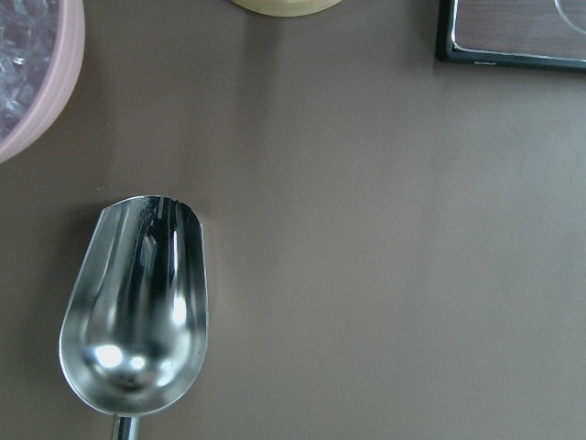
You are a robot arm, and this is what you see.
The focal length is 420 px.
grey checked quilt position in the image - Grey checked quilt not found
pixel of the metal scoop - (138, 293)
